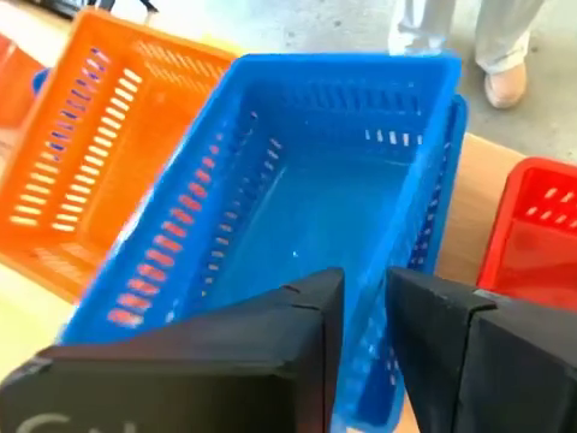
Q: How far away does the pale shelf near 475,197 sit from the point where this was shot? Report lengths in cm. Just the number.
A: 22.1
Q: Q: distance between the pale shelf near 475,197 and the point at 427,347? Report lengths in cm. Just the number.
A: 17.7
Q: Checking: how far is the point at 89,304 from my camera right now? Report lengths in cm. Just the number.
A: 17.1
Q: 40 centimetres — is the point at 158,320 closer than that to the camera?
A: Yes
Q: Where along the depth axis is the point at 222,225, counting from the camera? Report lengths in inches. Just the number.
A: 8.5
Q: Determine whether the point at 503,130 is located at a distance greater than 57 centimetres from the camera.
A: Yes
